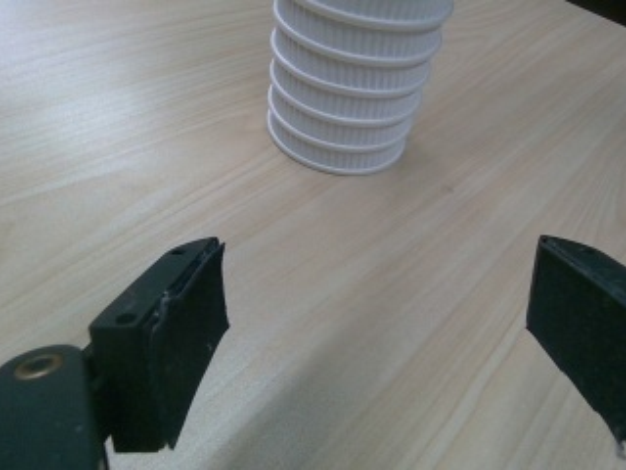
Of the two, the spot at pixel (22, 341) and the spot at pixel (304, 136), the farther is the spot at pixel (304, 136).
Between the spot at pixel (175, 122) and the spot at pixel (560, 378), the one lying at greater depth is the spot at pixel (175, 122).
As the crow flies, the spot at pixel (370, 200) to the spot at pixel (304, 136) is 1.8 in.
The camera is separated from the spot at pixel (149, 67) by 10.2 in.
